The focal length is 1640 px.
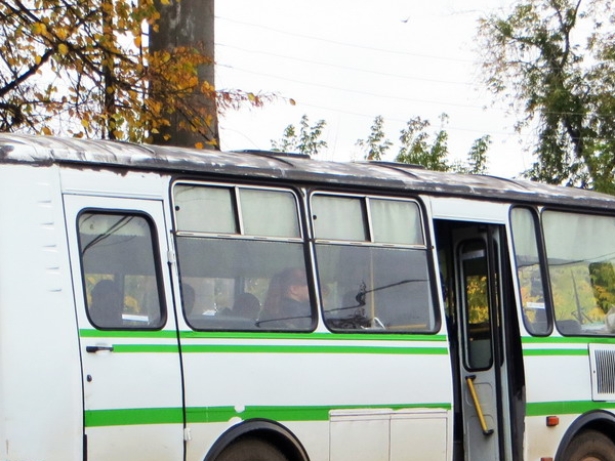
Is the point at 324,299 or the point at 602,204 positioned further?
the point at 602,204

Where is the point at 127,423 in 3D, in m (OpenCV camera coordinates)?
(-1.09, 1.17, 9.89)

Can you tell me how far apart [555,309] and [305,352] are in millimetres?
2988

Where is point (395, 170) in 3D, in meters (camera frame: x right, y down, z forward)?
(0.66, -0.45, 12.49)

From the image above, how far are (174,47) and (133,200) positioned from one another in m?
4.12

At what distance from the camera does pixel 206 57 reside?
552 inches

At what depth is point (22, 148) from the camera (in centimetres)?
977

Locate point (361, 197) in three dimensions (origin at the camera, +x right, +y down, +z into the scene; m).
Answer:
(0.39, -0.24, 11.90)

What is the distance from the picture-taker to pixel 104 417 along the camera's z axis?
9736 mm

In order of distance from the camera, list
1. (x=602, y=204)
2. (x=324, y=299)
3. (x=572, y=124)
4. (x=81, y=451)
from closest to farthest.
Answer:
(x=81, y=451) < (x=324, y=299) < (x=602, y=204) < (x=572, y=124)

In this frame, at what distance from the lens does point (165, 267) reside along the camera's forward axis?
10401mm

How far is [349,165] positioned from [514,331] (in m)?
1.97

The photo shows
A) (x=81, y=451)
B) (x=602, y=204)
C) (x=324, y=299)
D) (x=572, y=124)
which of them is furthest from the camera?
(x=572, y=124)

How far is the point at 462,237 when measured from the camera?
13210 mm

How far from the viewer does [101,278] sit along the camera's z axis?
10019 millimetres

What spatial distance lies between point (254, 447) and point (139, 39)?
523 cm

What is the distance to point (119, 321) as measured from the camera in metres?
10.0

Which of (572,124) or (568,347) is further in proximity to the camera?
(572,124)

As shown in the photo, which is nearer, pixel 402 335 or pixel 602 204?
pixel 402 335

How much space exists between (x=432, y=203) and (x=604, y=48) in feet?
125

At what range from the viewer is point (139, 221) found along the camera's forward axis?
1035 cm

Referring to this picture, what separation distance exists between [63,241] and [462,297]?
14.2 feet

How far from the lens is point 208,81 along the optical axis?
47.2 feet
